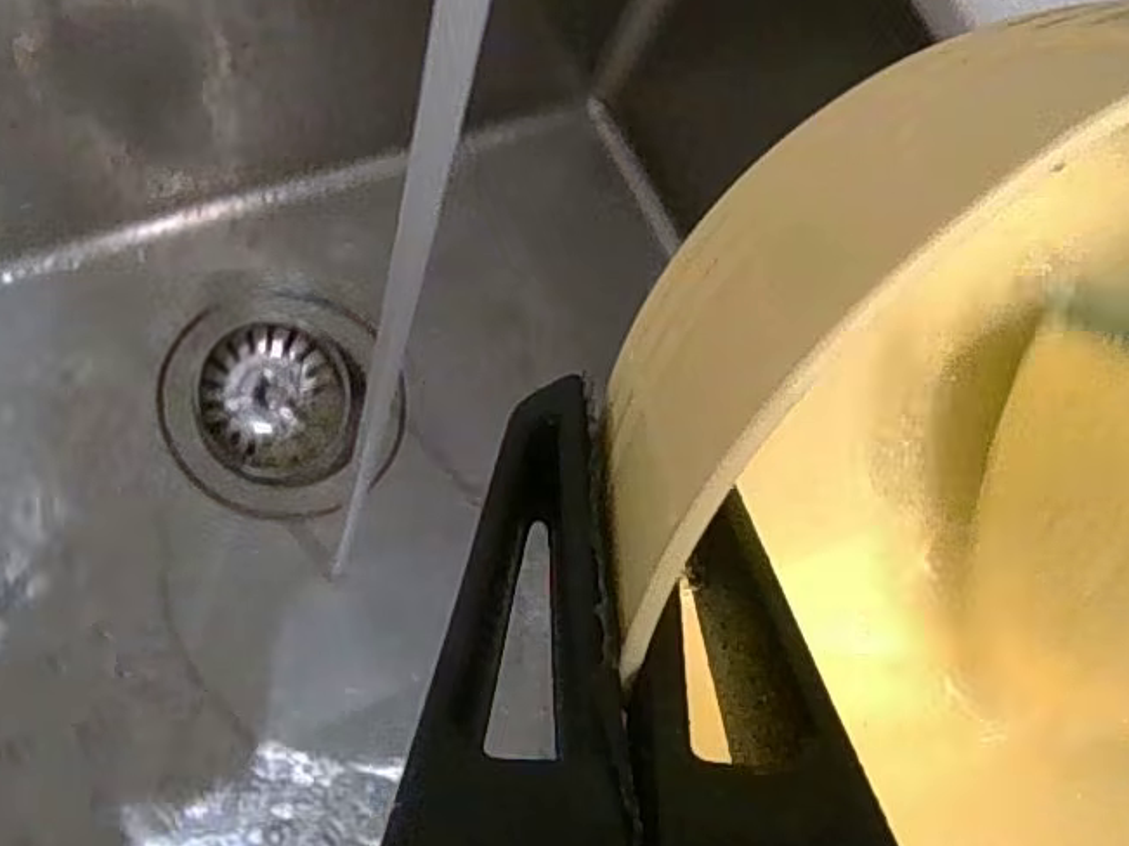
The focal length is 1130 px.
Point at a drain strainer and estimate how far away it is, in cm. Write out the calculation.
Position in the image: (261, 380)
Edges: (246, 512), (273, 294)
Size in the image = √((273 - 246)² + (512 - 294)²) = 220 px
True size ≈ 11.1 cm
Depth = focal length · true size / size in the image = 1130 · 11.1 / 220 = 57.0 cm
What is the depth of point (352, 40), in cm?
49.0
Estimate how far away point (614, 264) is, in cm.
61.4
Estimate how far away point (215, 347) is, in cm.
54.7
